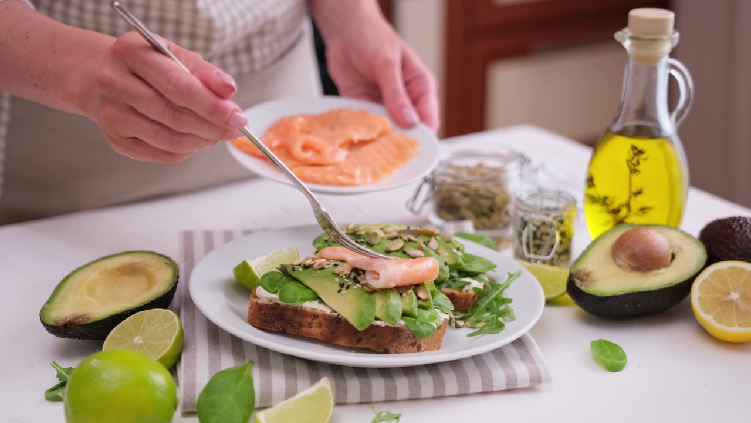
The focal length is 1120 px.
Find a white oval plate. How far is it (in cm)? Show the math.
Location: (236, 299)
Opposite edges: (188, 286), (534, 323)
Size in pixels = sqrt((534 - 188)^2 + (323 - 286)^2) = 348 px
Actual size: about 25.4 cm
Depth = focal length * actual size / size in pixels = 1120 * 25.4 / 348 = 81.7 cm
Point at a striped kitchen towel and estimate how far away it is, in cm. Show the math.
Location: (344, 378)
Opposite edges: (185, 332), (548, 380)
Size in pixels = sqrt((548 - 185)^2 + (380 - 332)^2) = 366 px
Actual size: about 25.4 cm
Depth = focal length * actual size / size in pixels = 1120 * 25.4 / 366 = 77.7 cm
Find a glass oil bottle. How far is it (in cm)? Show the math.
Location: (643, 134)
Opposite edges: (629, 221), (661, 10)
Size in pixels = sqrt((661 - 629)^2 + (221 - 10)^2) = 213 px
Actual size: about 17.7 cm
Depth = focal length * actual size / size in pixels = 1120 * 17.7 / 213 = 93.1 cm
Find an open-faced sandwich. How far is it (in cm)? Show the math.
Location: (381, 292)
Opposite edges: (251, 294), (519, 274)
Size in pixels = sqrt((519 - 251)^2 + (294 - 274)^2) = 269 px
Actual size: about 19.0 cm
Depth = focal length * actual size / size in pixels = 1120 * 19.0 / 269 = 79.1 cm
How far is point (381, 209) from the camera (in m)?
1.091
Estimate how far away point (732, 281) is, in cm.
83.6
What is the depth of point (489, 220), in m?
1.022
